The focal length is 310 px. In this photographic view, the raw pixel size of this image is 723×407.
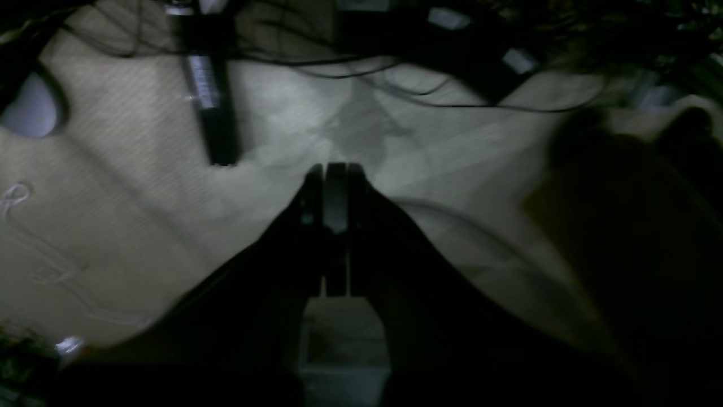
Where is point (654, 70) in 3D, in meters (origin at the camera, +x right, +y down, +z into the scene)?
(0.524, -0.239, 0.546)

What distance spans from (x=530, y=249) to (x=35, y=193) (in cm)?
141.3

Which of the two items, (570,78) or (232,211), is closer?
(570,78)

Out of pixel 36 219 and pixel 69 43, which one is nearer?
pixel 69 43

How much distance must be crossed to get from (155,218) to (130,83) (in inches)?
15.62

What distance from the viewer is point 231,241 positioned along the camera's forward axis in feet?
3.109

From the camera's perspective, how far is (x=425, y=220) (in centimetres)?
84.4

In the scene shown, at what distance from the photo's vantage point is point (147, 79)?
2.157ft

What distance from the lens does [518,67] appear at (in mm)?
573

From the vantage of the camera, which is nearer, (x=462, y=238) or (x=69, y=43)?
(x=69, y=43)

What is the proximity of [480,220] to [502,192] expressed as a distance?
0.321ft

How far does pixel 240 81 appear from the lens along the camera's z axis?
25.46 inches

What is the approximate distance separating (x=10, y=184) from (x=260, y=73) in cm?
81.6

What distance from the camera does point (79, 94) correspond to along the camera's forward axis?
2.244 ft

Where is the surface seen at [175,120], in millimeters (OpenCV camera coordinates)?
(-430, -193, 712)

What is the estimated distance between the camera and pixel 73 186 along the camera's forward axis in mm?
837

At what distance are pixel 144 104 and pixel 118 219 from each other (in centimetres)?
41.0

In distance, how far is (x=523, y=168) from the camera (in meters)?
0.735

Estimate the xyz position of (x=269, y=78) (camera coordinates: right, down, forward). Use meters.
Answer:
(-0.193, -0.259, 0.640)

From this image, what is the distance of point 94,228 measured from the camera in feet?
3.053

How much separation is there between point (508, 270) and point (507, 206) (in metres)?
0.245
